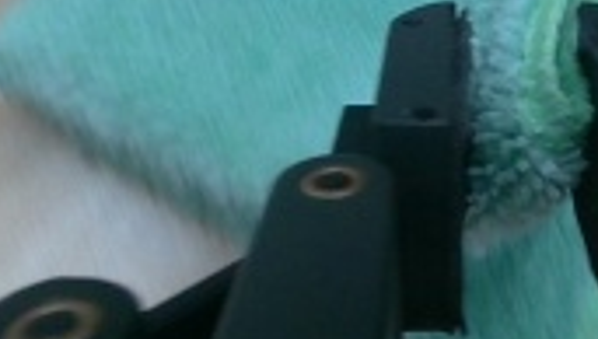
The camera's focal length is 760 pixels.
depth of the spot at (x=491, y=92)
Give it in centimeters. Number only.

9.9

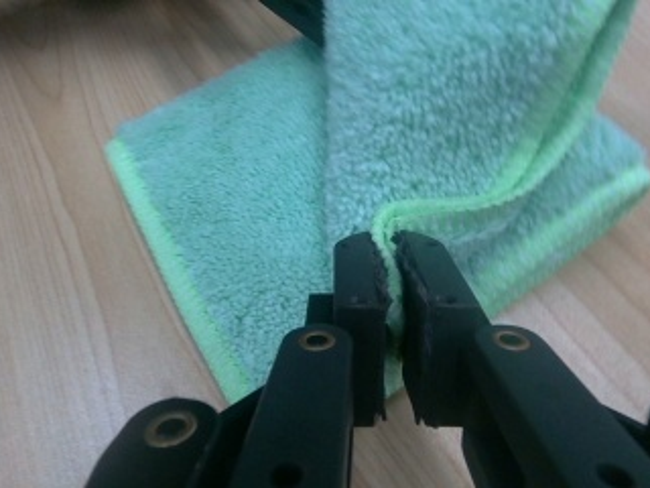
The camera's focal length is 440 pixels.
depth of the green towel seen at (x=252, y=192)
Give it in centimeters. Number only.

13.8

